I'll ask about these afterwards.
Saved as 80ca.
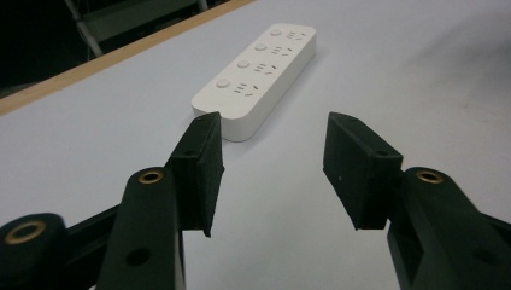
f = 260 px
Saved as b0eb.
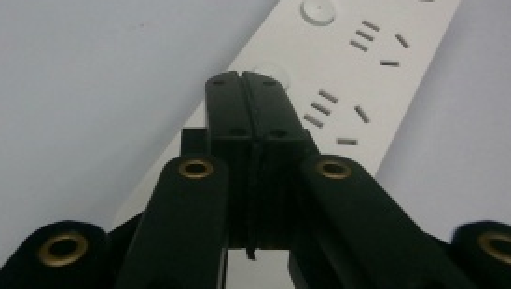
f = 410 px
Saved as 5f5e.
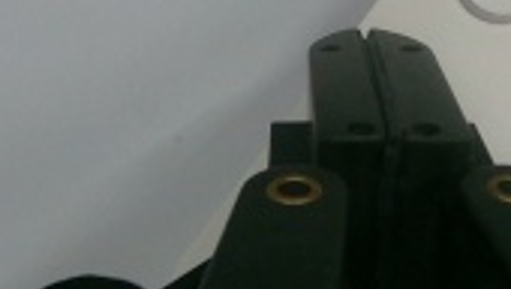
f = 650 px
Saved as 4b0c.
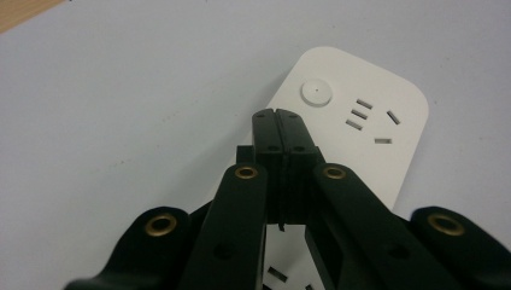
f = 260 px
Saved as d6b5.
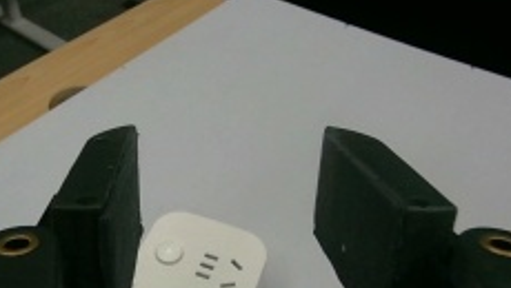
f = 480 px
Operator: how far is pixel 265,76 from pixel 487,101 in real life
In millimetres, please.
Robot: Approximately 190 millimetres.
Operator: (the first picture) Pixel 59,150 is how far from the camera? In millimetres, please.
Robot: It's roughly 293 millimetres from the lens.
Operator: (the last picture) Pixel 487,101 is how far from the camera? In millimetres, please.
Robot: That's 443 millimetres.
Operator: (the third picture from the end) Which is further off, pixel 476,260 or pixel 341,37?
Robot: Pixel 341,37 is further away.
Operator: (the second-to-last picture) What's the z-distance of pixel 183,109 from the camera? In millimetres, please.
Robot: I'd say 159 millimetres.
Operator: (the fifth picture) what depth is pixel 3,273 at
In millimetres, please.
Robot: Depth: 64 millimetres.
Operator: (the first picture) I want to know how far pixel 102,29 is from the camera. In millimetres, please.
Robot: Approximately 1695 millimetres.
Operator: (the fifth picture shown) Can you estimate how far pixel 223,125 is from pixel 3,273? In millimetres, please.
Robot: I get 333 millimetres.
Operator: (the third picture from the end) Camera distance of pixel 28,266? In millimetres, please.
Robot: 139 millimetres or so.
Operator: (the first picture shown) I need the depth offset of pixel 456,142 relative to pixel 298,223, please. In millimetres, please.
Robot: Just about 33 millimetres.
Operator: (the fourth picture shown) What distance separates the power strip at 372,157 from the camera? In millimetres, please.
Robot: Approximately 115 millimetres.
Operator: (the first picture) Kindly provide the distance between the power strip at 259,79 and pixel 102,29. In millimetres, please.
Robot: It's about 1856 millimetres.
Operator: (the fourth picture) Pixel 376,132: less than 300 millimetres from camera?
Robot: Yes
